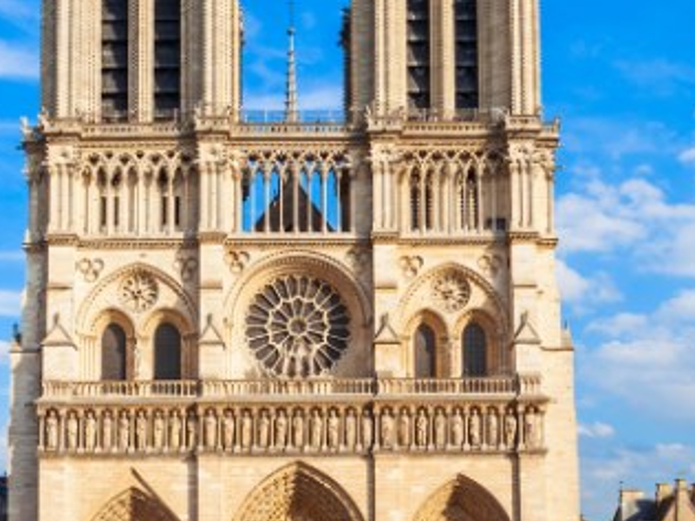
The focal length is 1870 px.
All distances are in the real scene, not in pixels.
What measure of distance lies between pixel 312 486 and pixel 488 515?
5422 millimetres

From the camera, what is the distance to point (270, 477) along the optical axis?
2219 inches

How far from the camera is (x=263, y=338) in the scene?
194ft

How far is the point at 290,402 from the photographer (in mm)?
56587

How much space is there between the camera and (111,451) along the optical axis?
184 ft

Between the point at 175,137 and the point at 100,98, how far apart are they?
312cm

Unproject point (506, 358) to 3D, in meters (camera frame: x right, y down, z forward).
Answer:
(4.90, 3.03, 57.93)

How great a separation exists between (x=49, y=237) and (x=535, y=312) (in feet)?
49.6

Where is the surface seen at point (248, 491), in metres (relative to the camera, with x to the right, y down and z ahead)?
(-2.99, 6.95, 56.29)

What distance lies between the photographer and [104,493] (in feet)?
184

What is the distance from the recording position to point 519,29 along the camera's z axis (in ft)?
196

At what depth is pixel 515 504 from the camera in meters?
56.2

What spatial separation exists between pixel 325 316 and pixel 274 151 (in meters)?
5.46

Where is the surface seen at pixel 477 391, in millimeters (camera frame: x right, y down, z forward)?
(3965, 4002, 57138)

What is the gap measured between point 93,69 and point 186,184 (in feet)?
16.0

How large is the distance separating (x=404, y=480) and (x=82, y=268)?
11916 mm

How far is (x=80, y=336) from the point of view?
189 feet

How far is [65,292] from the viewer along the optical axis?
188 ft
